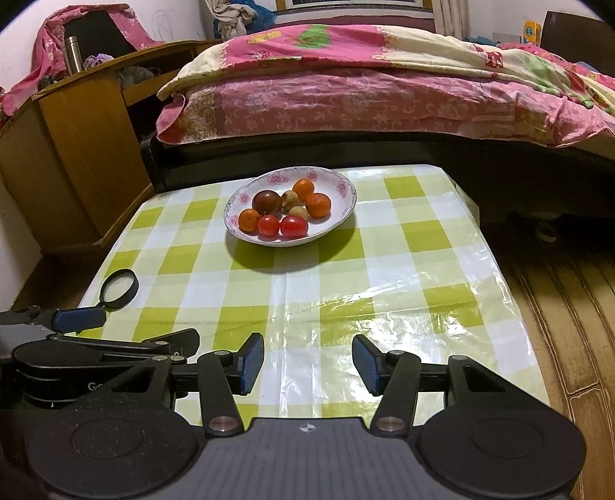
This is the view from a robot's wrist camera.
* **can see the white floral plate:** yes
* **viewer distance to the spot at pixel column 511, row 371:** 0.203 metres
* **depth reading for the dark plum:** 0.376 metres
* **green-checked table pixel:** column 403, row 277
